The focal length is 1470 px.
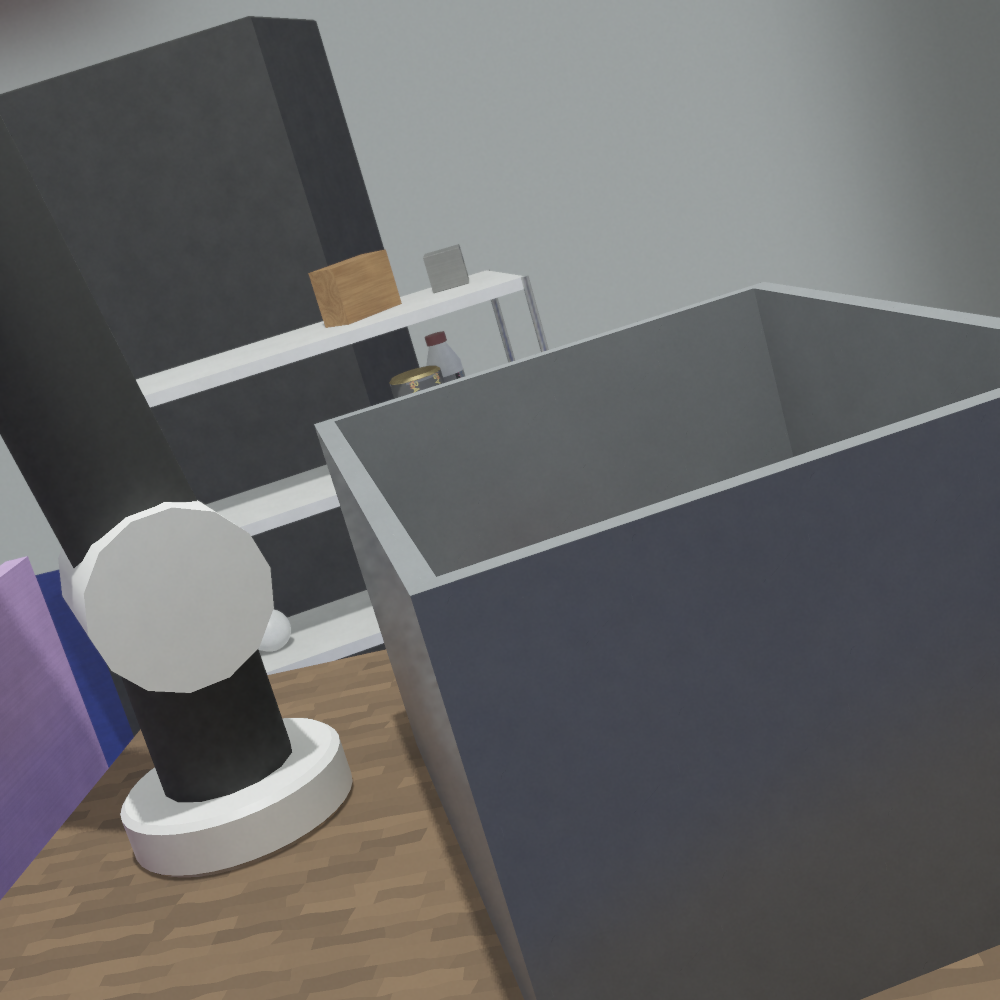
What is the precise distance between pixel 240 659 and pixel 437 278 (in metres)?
1.291

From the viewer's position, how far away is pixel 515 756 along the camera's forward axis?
536 millimetres

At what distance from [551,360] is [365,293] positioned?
114.7 centimetres

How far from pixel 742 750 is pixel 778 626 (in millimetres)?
49

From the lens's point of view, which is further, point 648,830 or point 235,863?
point 235,863

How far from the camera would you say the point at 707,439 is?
0.941 m

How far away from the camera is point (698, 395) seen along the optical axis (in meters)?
0.934

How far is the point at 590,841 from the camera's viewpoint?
0.549 m

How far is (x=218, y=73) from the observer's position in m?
2.654

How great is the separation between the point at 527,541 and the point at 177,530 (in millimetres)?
226

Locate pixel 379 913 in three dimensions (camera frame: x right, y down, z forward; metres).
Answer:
(-0.062, 0.213, 0.759)

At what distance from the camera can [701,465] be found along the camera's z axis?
3.097 ft

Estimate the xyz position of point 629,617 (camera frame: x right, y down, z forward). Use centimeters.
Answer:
(4.7, 4.3, 53.5)

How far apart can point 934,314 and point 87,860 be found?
23.77 inches

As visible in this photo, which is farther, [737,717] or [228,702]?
[228,702]

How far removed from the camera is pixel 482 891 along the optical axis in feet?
2.329

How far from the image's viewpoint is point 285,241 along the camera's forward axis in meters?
2.729

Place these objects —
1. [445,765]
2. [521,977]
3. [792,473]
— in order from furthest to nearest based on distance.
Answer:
[445,765] > [521,977] > [792,473]

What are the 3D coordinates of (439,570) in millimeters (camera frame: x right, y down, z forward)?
(-38, 44, 922)

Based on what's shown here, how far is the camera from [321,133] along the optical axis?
2.900 meters

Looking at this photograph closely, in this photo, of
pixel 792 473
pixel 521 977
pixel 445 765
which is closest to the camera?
pixel 792 473

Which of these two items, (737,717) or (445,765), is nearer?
(737,717)

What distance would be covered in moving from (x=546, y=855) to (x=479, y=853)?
0.081 meters
